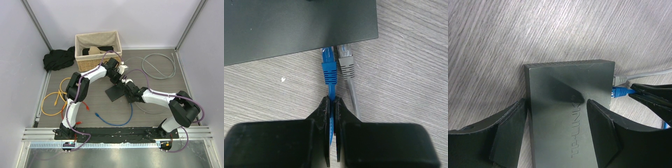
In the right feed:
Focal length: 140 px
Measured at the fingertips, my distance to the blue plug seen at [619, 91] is 9.0 centimeters.
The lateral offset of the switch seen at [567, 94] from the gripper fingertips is 1.0 centimeters right.
